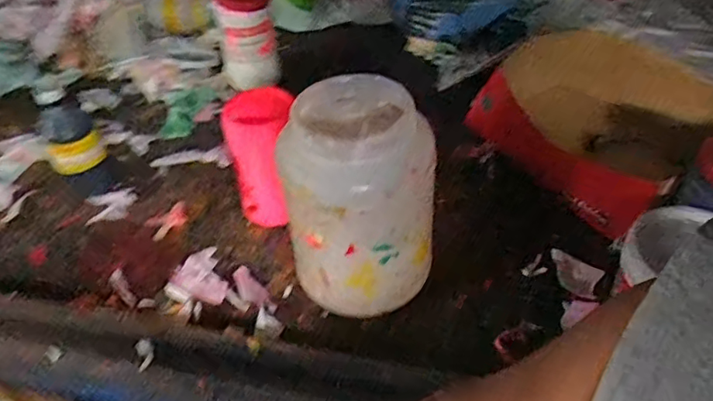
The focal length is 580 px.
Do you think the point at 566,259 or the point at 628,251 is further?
the point at 566,259

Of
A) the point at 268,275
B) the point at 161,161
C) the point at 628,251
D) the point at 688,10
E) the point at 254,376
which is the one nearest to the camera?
the point at 628,251

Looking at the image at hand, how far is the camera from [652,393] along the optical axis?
0.768 ft

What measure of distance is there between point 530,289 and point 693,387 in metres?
0.465

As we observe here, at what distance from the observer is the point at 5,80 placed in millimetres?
1061

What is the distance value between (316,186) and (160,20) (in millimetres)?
828

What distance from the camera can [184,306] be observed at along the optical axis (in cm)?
69.4

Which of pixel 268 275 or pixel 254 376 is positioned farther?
pixel 268 275

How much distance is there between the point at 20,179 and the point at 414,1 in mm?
721

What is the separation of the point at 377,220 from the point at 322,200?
57 millimetres

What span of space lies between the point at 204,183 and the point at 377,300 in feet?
1.155

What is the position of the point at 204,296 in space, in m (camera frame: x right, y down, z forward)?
(-0.183, 0.117, 0.698)

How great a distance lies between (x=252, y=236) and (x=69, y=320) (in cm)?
23.8

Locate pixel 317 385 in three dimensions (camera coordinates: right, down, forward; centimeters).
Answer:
(-4.2, 19.9, 62.2)

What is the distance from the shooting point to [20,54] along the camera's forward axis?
3.572 feet

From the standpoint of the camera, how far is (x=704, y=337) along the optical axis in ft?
0.730

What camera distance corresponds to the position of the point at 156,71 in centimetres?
103.5

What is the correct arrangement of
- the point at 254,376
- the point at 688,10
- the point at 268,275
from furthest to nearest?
the point at 688,10 → the point at 268,275 → the point at 254,376

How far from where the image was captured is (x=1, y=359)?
2.489 feet

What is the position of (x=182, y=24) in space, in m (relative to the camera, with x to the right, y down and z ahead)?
(-0.352, -0.356, 1.165)

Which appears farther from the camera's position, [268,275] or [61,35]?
[61,35]

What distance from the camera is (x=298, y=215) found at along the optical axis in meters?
0.581

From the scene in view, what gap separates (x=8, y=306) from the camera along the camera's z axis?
2.232 ft
